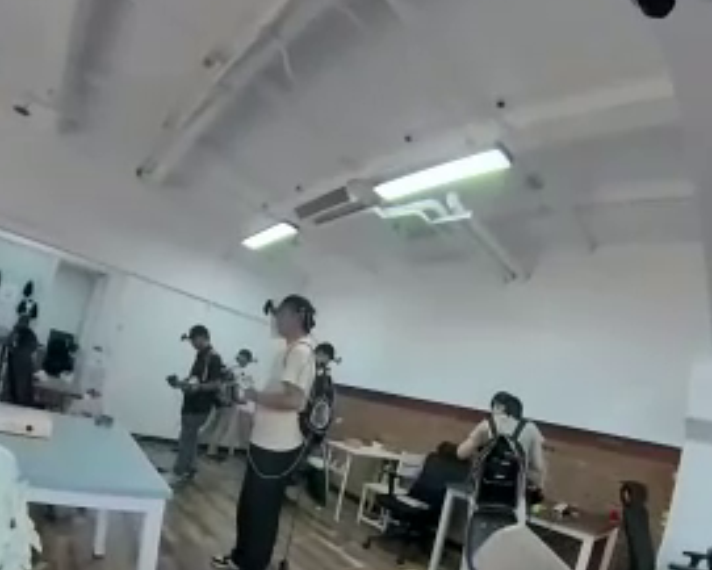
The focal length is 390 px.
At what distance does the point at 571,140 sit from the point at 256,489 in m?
3.019

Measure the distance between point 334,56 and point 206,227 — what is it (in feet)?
11.751

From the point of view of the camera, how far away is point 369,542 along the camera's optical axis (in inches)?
114.18

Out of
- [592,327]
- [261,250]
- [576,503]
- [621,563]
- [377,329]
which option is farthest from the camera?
[261,250]

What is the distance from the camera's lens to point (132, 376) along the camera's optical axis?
527.8cm

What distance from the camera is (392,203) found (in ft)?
11.117

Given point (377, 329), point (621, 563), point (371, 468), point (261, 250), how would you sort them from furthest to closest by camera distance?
point (261, 250) > point (377, 329) > point (371, 468) > point (621, 563)

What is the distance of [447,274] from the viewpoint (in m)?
4.435

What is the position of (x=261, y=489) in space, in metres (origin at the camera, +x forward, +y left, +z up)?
(1.939, 0.547, -1.065)

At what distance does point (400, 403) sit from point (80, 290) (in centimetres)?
519.8

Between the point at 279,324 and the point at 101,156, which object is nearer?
the point at 279,324

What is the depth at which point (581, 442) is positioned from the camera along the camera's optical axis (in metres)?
2.680

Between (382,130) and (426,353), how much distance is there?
7.370 feet

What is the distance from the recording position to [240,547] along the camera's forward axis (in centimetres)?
189.9

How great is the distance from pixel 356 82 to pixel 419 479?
3.399 meters

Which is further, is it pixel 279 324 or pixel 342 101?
pixel 342 101

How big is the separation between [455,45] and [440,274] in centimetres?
250.3

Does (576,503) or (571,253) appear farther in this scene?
(571,253)

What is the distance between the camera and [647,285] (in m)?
2.813

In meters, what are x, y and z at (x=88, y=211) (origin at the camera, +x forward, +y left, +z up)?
(5.160, 3.554, 1.142)

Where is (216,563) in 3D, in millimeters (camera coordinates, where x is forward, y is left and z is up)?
(1922, 894, -1555)

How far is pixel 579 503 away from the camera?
247.7 cm

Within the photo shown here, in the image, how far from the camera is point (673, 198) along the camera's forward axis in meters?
2.496
